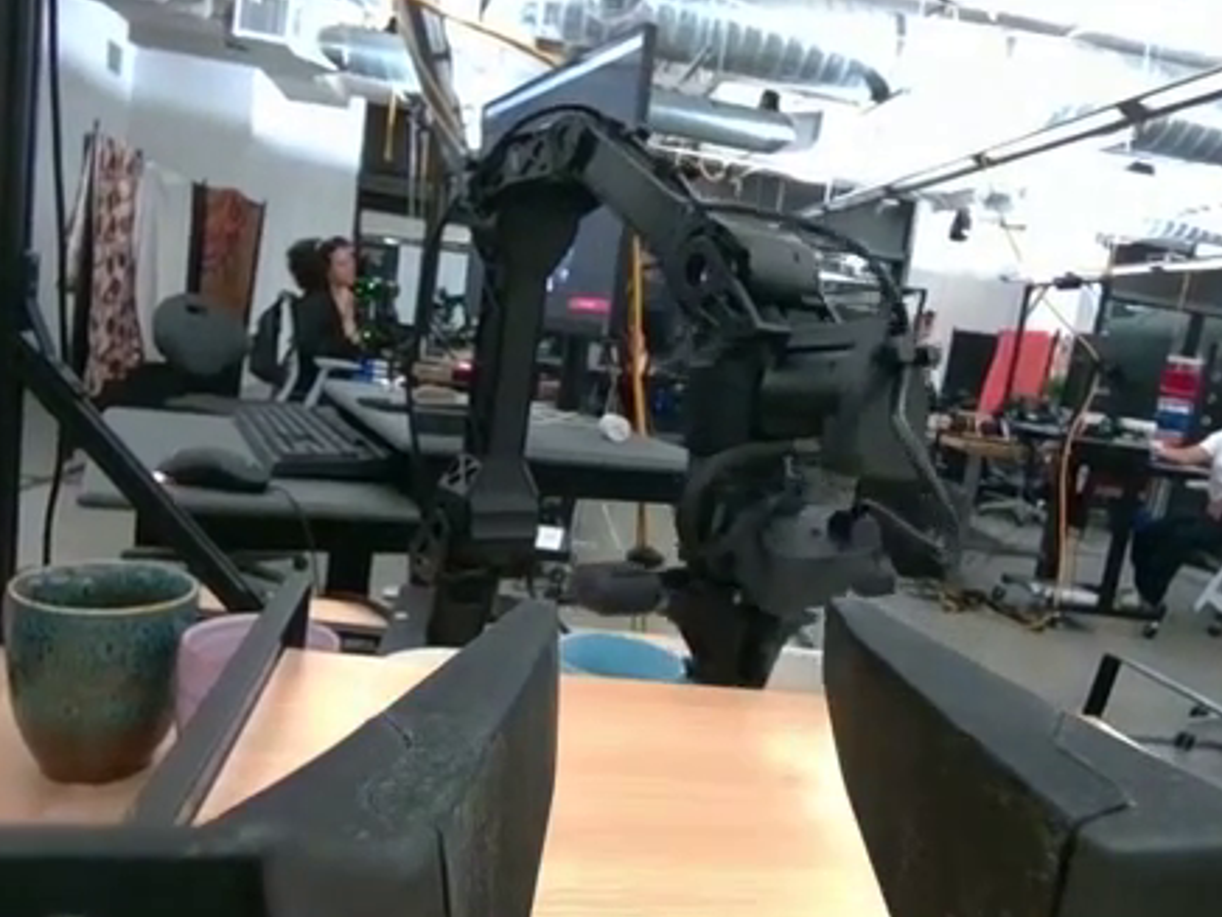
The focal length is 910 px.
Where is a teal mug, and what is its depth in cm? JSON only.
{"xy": [102, 615], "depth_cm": 48.9}
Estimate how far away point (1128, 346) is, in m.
4.555
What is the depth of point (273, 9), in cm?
444.6
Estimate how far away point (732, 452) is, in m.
0.487
